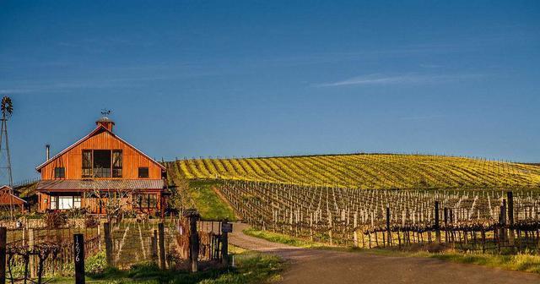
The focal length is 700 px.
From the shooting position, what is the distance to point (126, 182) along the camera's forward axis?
70812mm

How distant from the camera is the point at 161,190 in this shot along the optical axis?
70.1 meters

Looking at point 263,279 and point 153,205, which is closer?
point 263,279

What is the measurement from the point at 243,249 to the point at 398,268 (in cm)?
1750

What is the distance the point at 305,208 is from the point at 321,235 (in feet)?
59.8

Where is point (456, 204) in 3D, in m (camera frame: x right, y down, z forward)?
(18.43, 6.20, 68.88)

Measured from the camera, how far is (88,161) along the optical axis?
72438 mm

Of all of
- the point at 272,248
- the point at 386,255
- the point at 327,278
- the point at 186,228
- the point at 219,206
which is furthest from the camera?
the point at 219,206

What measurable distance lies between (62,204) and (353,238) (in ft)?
118

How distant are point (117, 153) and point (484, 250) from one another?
49195 mm

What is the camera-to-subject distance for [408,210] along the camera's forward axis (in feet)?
198

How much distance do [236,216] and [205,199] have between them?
1172 cm

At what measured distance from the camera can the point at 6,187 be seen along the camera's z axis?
74.4 metres

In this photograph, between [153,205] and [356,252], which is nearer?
[356,252]

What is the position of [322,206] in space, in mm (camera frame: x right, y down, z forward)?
(5284, 6468, 70000)

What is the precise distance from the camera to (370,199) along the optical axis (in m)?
77.0

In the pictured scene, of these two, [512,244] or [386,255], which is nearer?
[386,255]

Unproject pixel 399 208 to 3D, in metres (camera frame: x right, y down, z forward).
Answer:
(12.29, 6.29, 66.31)

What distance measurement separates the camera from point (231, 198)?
74.1m

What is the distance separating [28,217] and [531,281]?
5318 centimetres

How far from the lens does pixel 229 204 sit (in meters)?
70.9

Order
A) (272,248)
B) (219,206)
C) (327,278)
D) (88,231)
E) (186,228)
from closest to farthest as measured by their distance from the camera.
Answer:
(327,278) < (186,228) < (272,248) < (88,231) < (219,206)

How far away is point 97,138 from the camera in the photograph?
72.2 meters
